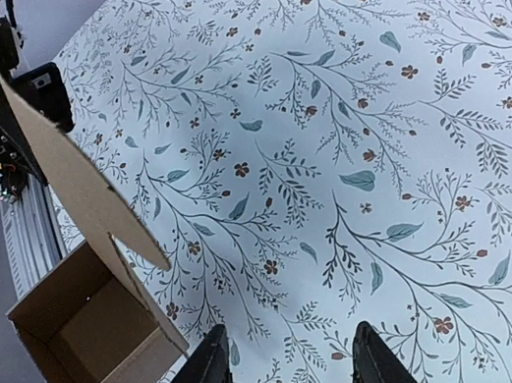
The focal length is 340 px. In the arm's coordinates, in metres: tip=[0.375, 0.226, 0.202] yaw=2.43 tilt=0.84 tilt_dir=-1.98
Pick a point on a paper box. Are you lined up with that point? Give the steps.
Paper box: pixel (93, 330)
Where the gripper would land if it went straight down: (361, 302)
Error right in the image ≈ -0.226 m
Error up in the image ≈ -0.034 m
Image right, in the arm's axes = (cos(yaw), sin(yaw)) = (cos(2.43), sin(2.43)) = (-0.757, 0.653)
Image up, in the arm's axes = (-sin(yaw), cos(yaw)) = (-0.653, -0.757)
Move = error right × image right + error up × image up = -0.226 × (-0.757, 0.653) + (-0.034) × (-0.653, -0.757) = (0.193, -0.122) m
New position = tip + move = (0.375, 0.226) + (0.193, -0.122) = (0.568, 0.104) m
Length of the move = √(0.193² + (-0.122)²) = 0.228 m
Lined up (within 0.02 m)? 0.228 ≥ 0.02, so no
